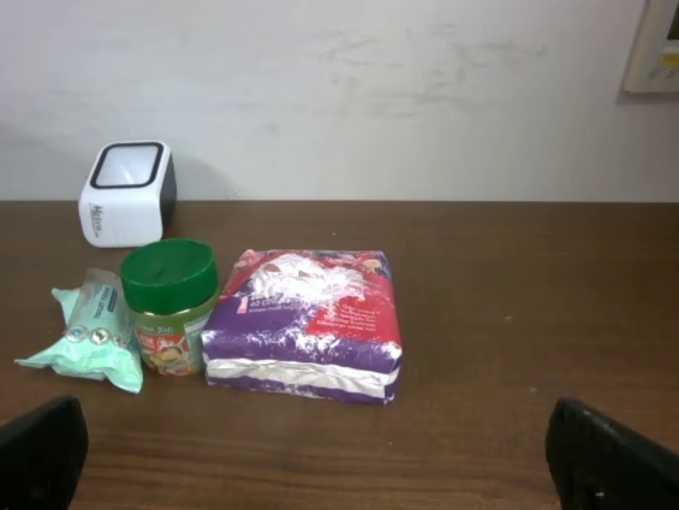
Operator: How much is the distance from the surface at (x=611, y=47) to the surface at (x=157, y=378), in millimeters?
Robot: approx. 593 millimeters
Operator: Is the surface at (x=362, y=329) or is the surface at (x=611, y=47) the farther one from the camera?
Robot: the surface at (x=611, y=47)
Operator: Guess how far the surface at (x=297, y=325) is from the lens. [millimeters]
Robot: approx. 300 millimeters
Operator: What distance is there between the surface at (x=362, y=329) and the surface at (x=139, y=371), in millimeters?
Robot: approx. 164 millimeters
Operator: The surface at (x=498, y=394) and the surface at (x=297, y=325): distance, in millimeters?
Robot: approx. 152 millimeters
